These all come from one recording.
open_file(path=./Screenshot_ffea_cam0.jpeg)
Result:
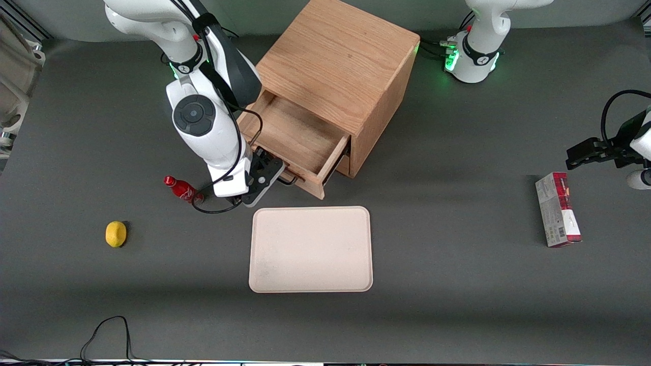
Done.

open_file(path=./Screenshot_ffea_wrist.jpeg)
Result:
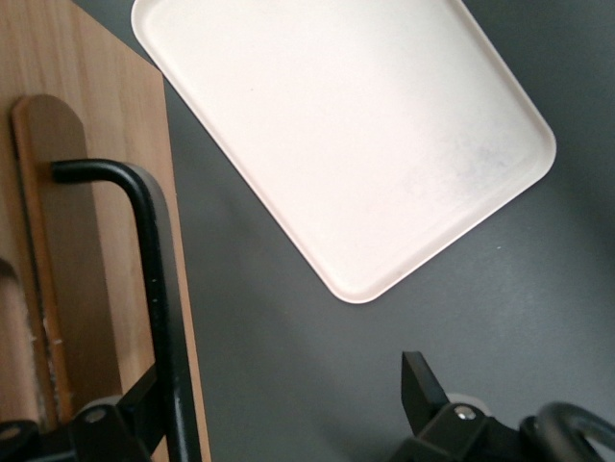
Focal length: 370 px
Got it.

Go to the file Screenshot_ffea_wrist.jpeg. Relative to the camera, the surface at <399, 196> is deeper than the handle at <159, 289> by 26.5cm.
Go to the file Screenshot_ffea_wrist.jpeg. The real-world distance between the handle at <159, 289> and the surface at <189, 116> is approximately 30.6cm.
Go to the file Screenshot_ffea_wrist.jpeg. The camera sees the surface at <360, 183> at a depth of 38.4cm.
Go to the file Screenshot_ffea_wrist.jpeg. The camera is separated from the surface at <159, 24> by 36.9cm.
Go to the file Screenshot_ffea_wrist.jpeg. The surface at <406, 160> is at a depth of 37.9cm.
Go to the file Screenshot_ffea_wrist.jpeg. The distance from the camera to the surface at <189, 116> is 38.2cm.
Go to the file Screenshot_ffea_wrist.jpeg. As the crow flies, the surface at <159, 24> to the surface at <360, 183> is 25.8cm.
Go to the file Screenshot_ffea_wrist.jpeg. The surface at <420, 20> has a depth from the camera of 36.2cm.
